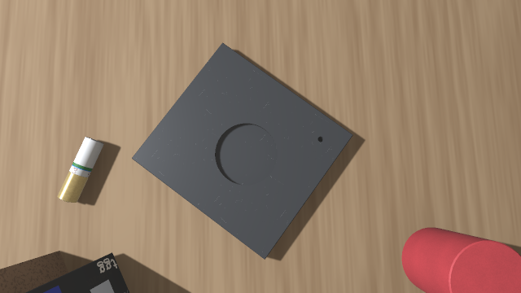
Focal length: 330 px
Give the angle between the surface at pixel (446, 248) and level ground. 90°
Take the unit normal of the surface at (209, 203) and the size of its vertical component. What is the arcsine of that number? 90°
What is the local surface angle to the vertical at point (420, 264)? 0°
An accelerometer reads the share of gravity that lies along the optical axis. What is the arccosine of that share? 7°
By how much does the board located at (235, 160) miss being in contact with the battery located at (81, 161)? 0.027 m
